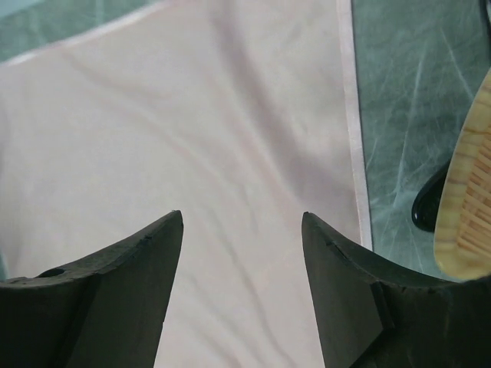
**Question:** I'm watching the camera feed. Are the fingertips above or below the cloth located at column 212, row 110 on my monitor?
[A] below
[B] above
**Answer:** A

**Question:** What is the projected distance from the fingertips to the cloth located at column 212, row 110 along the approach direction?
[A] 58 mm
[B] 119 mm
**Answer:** B

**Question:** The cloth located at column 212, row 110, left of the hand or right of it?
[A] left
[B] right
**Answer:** A

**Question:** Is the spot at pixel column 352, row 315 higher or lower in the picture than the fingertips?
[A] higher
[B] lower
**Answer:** B

